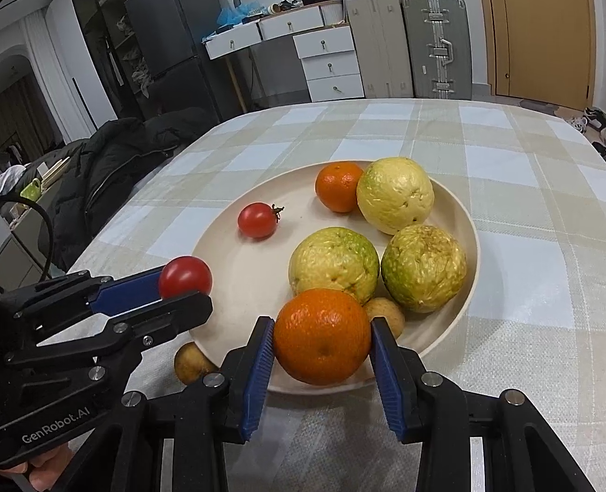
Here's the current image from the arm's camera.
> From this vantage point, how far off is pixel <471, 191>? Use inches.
approximately 9.0 in
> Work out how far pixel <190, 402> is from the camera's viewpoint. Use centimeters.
approximately 6.4 cm
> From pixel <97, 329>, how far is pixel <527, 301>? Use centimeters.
approximately 36.5 cm
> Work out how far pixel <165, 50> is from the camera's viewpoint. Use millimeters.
approximately 2084 mm
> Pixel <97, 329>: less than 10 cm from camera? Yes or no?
no
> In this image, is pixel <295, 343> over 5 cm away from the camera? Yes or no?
yes
